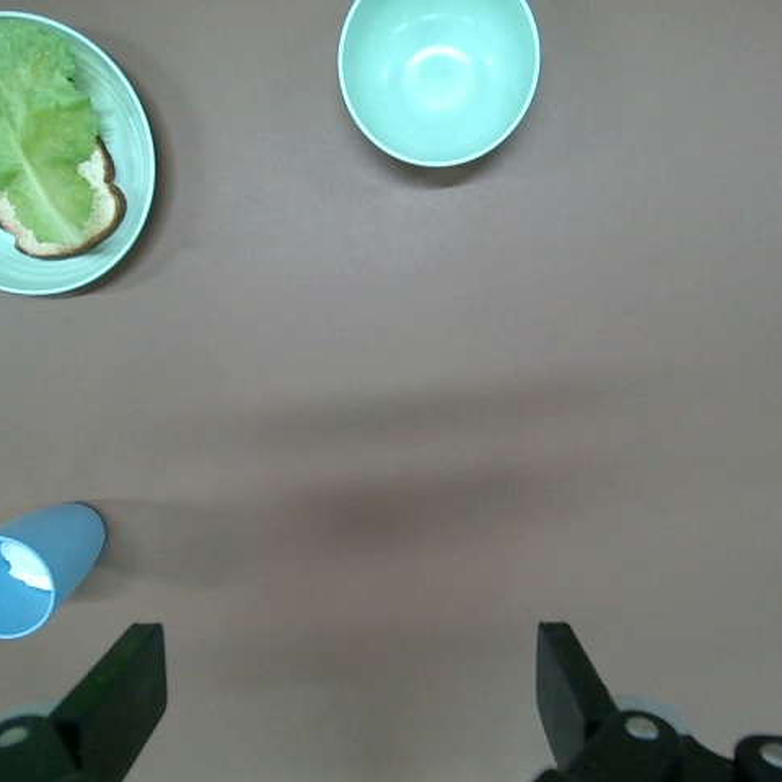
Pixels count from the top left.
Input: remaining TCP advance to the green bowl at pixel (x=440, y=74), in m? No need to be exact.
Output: 0.32 m
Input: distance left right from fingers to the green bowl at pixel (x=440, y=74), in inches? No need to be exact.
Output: right: 2 in
